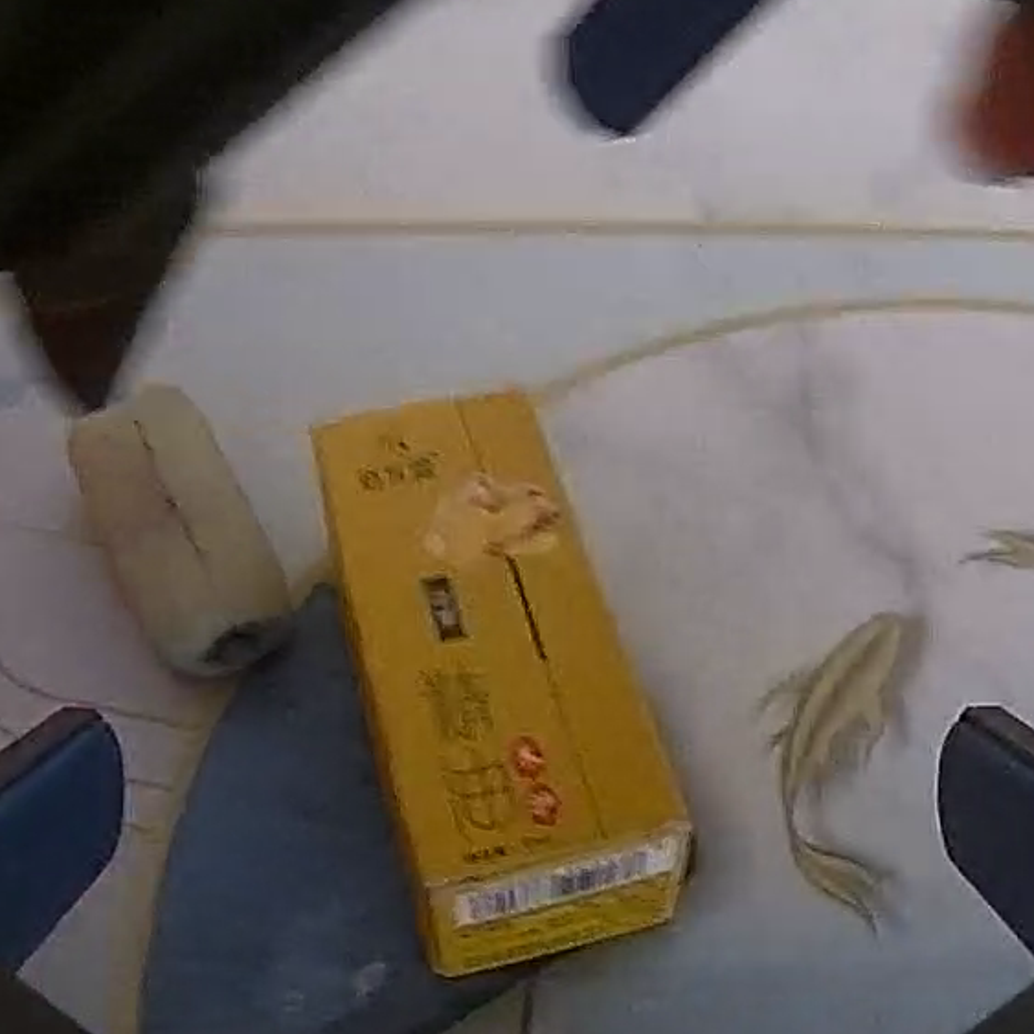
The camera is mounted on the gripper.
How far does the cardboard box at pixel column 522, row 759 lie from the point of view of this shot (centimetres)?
The range from the camera to the cardboard box at pixel column 522, row 759 is 14.9 cm.
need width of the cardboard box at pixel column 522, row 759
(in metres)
To fit around the cardboard box at pixel column 522, row 759, the fingers should spread 0.030 m.
